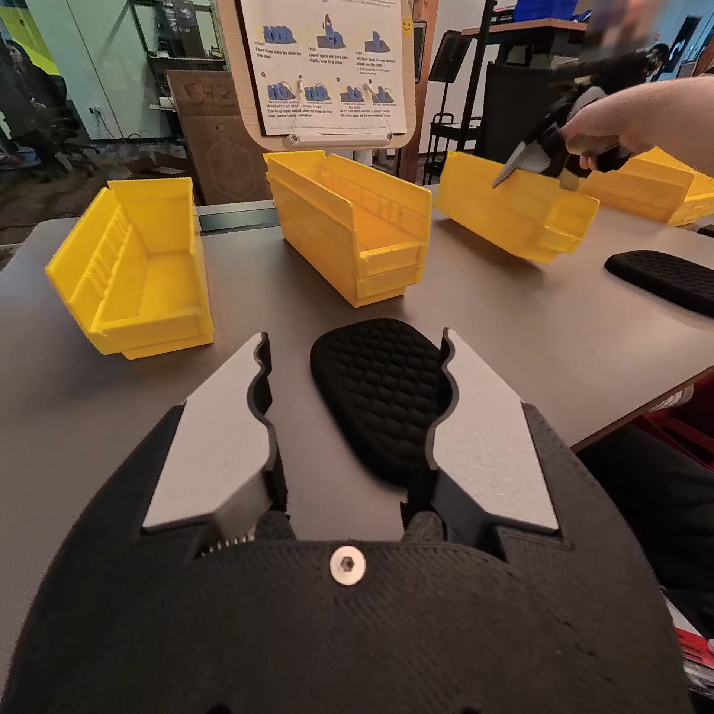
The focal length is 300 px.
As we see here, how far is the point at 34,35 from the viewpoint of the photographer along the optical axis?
4.16 m

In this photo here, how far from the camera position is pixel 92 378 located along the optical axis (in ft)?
0.93

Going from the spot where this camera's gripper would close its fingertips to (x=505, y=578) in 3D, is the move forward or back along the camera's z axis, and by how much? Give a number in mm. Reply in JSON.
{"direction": "back", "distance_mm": 104}

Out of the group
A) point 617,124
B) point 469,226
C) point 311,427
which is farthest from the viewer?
point 469,226

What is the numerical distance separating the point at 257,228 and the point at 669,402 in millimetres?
1175

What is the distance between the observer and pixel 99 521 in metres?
0.06

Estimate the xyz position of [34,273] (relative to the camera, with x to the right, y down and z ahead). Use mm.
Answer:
(-455, -117, 423)

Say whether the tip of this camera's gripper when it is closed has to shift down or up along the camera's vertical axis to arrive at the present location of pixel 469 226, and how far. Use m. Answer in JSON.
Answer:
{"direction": "up", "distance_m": 0.226}

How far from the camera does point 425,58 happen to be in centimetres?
251.5

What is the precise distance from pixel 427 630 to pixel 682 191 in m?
1.02

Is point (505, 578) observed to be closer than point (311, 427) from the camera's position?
Yes

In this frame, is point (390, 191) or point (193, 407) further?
point (390, 191)

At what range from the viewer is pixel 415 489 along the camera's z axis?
21.2 cm

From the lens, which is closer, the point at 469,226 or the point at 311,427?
the point at 311,427

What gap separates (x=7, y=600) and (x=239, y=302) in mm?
307

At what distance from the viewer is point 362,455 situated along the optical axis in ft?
0.75

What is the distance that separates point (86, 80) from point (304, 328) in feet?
23.26

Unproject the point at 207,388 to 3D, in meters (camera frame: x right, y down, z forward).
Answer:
(-0.048, 0.010, 0.096)

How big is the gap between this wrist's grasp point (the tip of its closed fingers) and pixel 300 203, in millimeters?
328

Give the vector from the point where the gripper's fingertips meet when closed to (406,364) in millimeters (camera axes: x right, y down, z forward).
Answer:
(48, 22, 134)

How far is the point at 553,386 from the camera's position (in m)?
0.30

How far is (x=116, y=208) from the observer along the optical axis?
405 mm

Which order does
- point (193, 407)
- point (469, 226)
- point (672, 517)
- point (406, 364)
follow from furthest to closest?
point (469, 226), point (672, 517), point (406, 364), point (193, 407)

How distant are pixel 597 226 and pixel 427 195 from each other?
56.5cm

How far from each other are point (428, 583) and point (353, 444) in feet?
0.64

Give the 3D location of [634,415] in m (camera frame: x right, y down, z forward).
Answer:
(0.265, 0.056, 0.286)

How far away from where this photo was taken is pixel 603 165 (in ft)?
1.28
